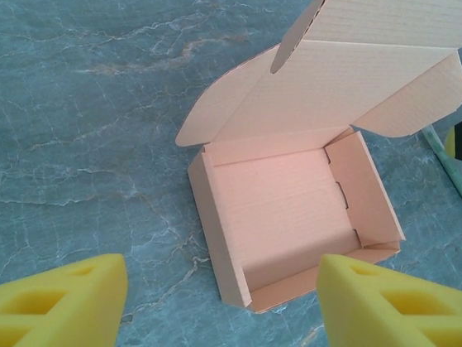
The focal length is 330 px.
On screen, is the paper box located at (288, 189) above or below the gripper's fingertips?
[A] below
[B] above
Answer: [B]
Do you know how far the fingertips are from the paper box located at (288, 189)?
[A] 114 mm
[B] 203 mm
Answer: [B]
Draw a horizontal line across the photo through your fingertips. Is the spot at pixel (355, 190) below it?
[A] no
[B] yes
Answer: [A]
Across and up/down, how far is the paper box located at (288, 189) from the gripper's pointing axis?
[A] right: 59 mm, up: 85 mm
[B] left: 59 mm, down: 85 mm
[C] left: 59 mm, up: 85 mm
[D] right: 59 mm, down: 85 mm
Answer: [D]
